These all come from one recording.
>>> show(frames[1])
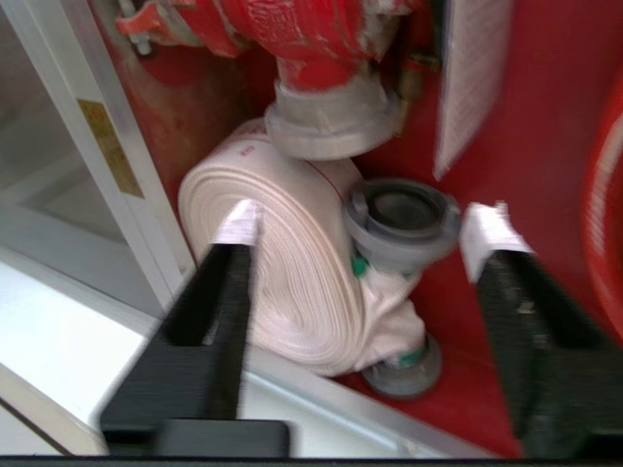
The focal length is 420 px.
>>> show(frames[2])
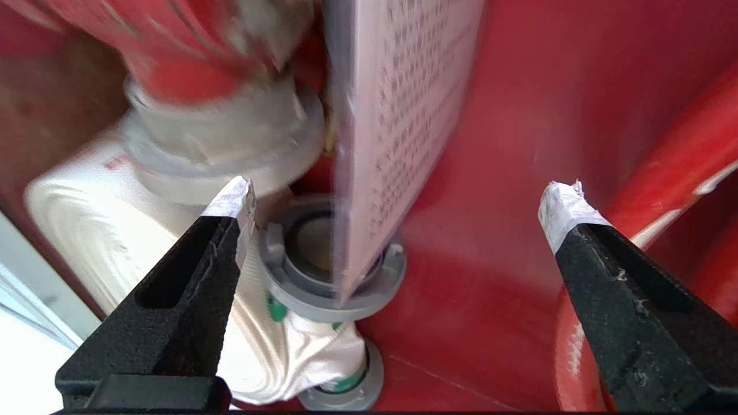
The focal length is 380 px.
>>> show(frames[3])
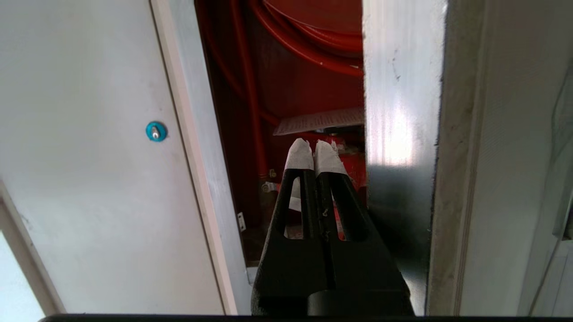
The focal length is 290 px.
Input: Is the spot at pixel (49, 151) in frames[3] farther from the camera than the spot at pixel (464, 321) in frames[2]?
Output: yes
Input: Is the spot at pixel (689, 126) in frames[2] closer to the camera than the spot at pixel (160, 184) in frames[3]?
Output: yes
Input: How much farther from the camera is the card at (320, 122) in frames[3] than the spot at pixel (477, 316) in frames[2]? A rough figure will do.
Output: 196 mm
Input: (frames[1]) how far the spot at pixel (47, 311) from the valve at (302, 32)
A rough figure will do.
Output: 766 mm
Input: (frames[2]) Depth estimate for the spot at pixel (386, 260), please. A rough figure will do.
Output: 280 mm
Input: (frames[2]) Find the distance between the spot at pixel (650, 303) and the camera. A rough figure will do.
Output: 75 mm
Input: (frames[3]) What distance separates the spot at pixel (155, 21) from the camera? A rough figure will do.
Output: 623 mm
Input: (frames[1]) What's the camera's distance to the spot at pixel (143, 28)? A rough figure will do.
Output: 307 mm
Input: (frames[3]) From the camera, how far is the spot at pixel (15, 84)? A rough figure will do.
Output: 683 mm
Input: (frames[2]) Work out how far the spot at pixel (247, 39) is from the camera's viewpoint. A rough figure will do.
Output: 132 mm
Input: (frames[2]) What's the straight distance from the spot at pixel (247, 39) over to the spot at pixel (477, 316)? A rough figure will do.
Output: 302 mm
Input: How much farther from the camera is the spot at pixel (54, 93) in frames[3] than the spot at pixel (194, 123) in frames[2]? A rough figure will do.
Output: 525 mm
